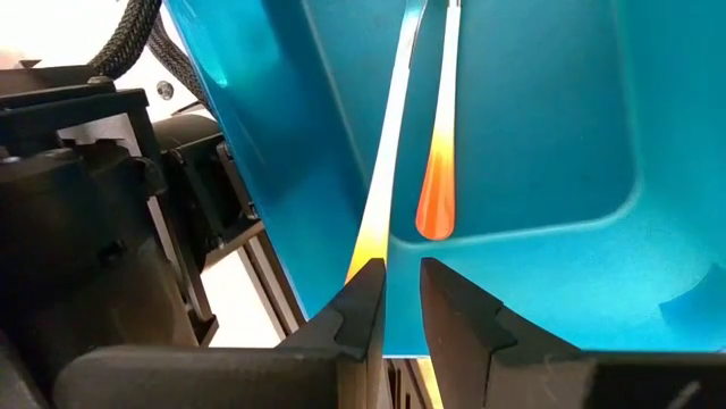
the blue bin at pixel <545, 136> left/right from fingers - 5.9 cm right
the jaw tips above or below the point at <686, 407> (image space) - Above
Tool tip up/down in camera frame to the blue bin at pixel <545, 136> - Up
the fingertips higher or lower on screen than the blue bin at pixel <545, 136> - Lower
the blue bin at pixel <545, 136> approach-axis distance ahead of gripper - 4.7 cm
